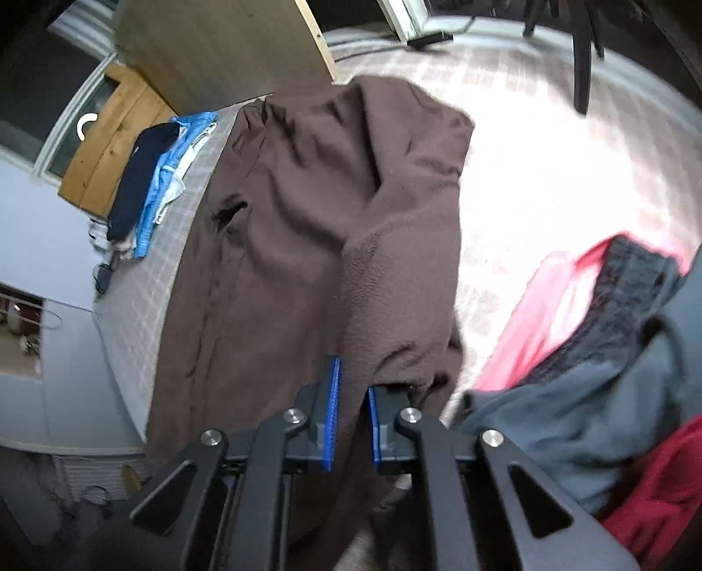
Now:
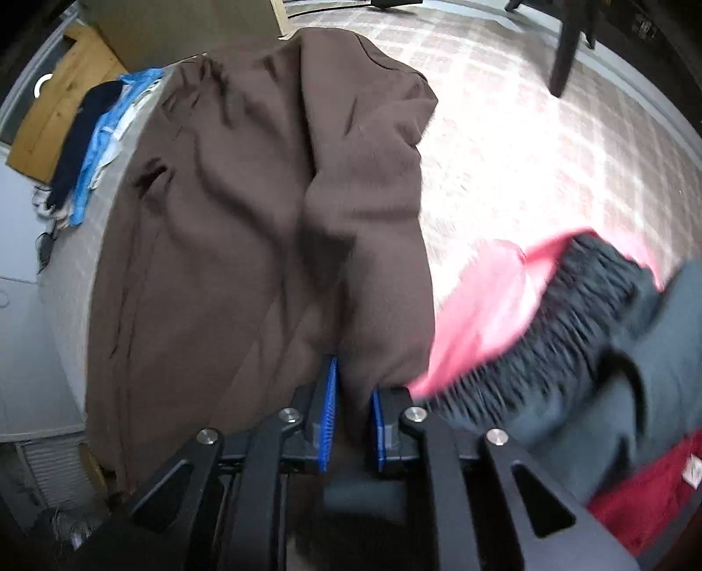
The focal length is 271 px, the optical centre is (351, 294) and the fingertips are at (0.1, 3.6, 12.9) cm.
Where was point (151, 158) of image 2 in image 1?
[228, 194]
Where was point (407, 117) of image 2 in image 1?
[451, 150]
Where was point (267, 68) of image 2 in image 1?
[331, 112]
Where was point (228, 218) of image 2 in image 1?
[311, 246]
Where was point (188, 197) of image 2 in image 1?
[269, 229]
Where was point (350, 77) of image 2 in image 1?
[404, 118]
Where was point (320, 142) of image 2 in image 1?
[389, 175]
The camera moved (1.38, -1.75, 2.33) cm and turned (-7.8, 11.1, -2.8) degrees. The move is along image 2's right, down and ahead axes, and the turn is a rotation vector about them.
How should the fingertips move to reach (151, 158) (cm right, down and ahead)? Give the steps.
Same point in image 1: (228, 194)
Lens distortion: too large to triangulate
Estimated depth ≈ 18.2 cm
Right of the camera ≈ -19.3 cm
Down from the camera ≈ -13.1 cm
Offset = (right, down, depth) - fingertips = (-19.3, -13.1, 18.2) - (0.1, 3.6, 12.9) = (-19.4, -16.7, 5.3) cm
Would the fingertips close on that exact spot? no
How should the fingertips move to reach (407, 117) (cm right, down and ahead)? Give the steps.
Same point in image 1: (451, 150)
Lens distortion: too large to triangulate
Estimated depth ≈ 13.7 cm
Right of the camera ≈ 3.4 cm
Down from the camera ≈ -10.8 cm
Offset = (right, down, depth) - fingertips = (3.4, -10.8, 13.7) - (0.1, 3.6, 12.9) = (3.3, -14.4, 0.8) cm
Would the fingertips close on that exact spot? no
